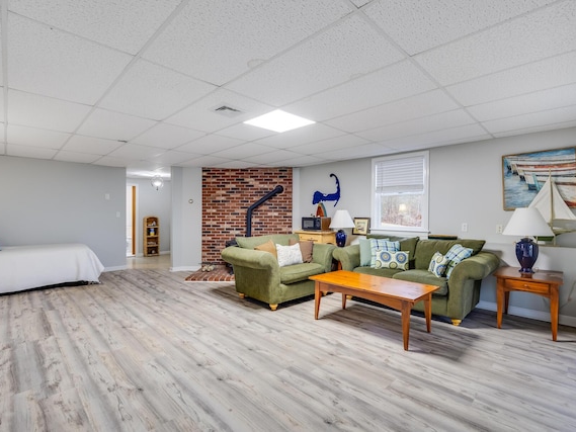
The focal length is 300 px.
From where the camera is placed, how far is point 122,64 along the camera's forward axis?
2.01 meters

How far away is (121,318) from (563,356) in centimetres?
439

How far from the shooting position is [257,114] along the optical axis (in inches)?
119

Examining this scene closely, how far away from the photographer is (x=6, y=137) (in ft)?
12.8

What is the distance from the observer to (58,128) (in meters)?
3.51

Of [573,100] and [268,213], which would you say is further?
[268,213]

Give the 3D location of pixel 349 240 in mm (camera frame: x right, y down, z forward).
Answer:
(1130, 447, 5514)

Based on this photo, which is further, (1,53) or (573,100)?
(573,100)

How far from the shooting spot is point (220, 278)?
5.48 metres

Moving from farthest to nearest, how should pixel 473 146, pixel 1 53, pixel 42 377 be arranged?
pixel 473 146, pixel 42 377, pixel 1 53

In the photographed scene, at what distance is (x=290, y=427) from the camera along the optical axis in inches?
68.0

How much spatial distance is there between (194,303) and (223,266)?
2411 mm

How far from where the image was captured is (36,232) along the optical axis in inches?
218

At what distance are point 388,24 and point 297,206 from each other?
5023mm

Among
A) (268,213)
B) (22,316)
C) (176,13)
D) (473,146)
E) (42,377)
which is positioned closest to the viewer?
(176,13)

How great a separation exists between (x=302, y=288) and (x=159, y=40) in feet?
10.8

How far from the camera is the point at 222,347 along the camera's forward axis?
2744 mm

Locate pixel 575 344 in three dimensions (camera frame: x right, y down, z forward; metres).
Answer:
(2.72, 1.22, 2.86)

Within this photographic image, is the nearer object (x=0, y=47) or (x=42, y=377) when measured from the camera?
(x=0, y=47)

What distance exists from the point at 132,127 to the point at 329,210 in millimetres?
3727

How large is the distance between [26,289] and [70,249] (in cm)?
82

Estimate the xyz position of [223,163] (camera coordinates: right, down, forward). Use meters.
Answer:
(-1.29, -1.05, 5.97)

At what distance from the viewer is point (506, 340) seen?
2952 millimetres
